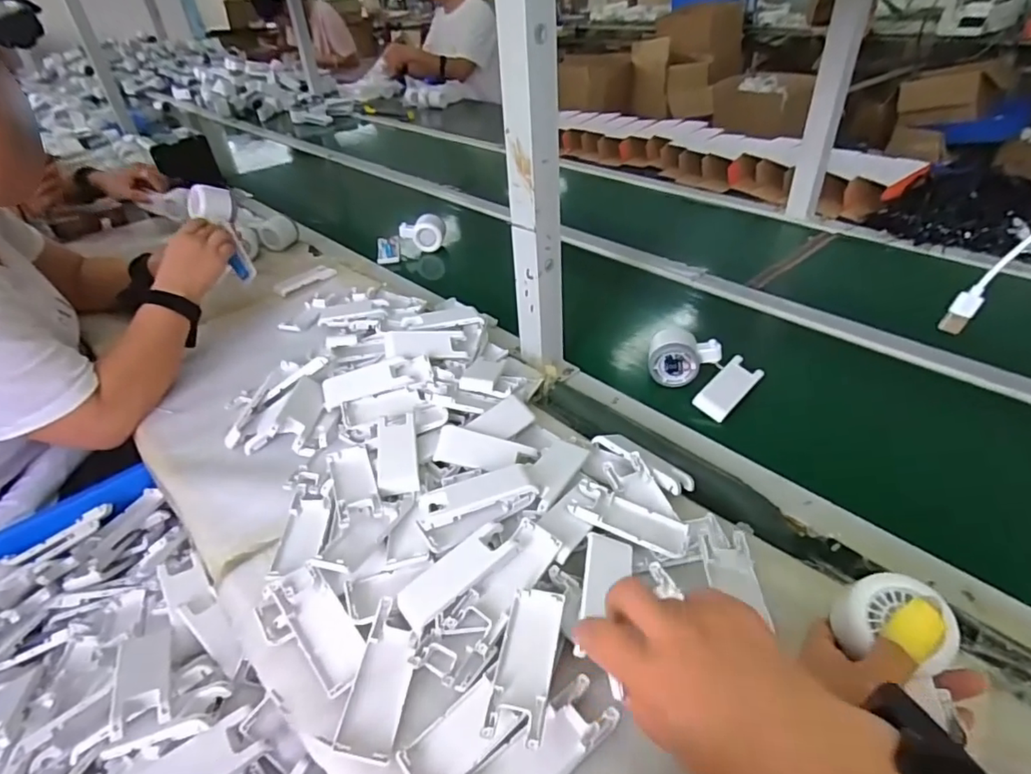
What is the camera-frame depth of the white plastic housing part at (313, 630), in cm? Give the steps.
Opposite edges: (267, 578), (356, 674)
Physical span parallel to the image plane ≈ 10.2 cm
Span in pixels = sqrt((356 - 267)^2 + (674 - 578)^2) = 131 px
Focal length ≈ 560 px
Depth = focal length * physical span / span in pixels = 560 * 10.2 / 131 = 43.6 cm
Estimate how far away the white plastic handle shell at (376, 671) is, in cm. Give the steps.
Opposite edges: (388, 599), (336, 751)
Physical span parallel to the image plane ≈ 11.6 cm
Span in pixels = sqrt((388 - 336)^2 + (751 - 599)^2) = 161 px
Depth = focal length * physical span / span in pixels = 560 * 11.6 / 161 = 40.3 cm
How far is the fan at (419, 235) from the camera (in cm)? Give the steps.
Opposite edges: (399, 233), (445, 233)
Physical span parallel to the image plane ≈ 8.9 cm
Span in pixels = 445 - 399 = 46 px
Depth = focal length * physical span / span in pixels = 560 * 8.9 / 46 = 108.3 cm
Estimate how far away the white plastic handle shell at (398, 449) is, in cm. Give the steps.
Opposite edges: (394, 417), (400, 495)
Physical span parallel to the image plane ≈ 7.7 cm
Span in pixels = sqrt((400 - 394)^2 + (495 - 417)^2) = 78 px
Depth = focal length * physical span / span in pixels = 560 * 7.7 / 78 = 55.3 cm
